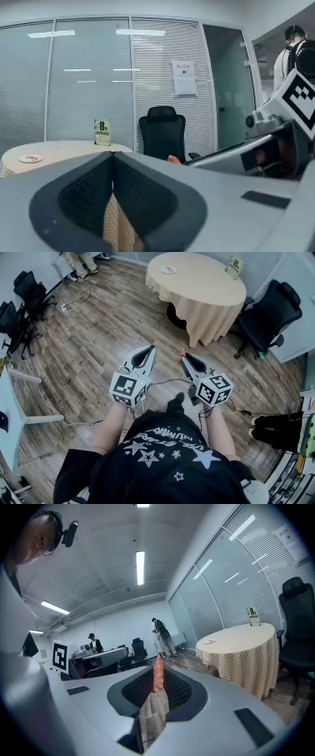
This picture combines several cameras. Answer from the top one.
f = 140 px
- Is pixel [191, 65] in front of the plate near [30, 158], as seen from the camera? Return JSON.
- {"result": false}
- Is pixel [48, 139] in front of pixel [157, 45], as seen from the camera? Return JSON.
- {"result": true}
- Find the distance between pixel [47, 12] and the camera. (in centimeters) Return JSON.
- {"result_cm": 121}
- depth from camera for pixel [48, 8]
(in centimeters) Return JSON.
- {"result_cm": 120}
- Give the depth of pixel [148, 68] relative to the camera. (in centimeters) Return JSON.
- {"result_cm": 176}
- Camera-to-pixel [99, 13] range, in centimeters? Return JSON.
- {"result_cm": 147}
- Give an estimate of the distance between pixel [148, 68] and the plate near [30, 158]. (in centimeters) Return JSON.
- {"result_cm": 158}
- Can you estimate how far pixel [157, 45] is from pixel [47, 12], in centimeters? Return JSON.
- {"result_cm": 171}
